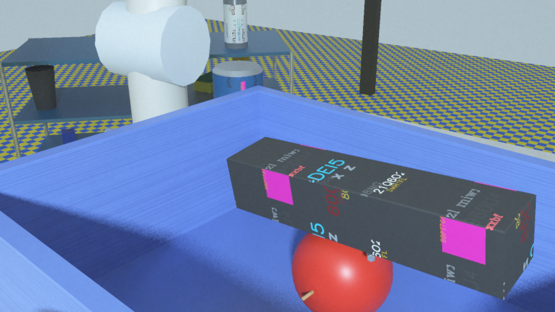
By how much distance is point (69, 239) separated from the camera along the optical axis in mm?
430

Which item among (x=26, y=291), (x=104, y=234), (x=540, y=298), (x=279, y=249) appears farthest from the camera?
(x=279, y=249)

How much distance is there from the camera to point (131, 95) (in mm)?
633

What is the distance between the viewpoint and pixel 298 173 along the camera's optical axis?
0.367m

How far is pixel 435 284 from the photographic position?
0.450 m

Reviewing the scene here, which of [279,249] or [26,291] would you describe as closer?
[26,291]

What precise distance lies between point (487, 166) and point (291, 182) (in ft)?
0.492

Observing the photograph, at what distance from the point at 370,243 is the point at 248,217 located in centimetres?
22.5

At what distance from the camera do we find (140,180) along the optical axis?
0.466m

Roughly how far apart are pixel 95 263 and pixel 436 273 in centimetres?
27.7

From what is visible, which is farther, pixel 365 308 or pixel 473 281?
pixel 365 308

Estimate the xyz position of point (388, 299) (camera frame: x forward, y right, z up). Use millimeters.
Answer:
(432, 87, -112)

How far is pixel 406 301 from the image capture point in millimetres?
430

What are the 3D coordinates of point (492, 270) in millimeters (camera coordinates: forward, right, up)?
(290, 112, -60)

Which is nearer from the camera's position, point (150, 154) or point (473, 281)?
point (473, 281)

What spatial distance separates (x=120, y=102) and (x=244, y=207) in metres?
1.207

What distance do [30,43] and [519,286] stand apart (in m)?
1.483

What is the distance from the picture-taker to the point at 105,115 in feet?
4.717

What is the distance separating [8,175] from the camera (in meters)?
0.380

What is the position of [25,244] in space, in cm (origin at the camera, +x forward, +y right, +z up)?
(29.1, -13.2, -4.7)

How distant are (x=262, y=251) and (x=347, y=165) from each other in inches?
6.36

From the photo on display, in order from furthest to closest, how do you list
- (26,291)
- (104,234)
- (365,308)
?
(104,234), (365,308), (26,291)

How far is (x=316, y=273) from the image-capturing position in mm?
376
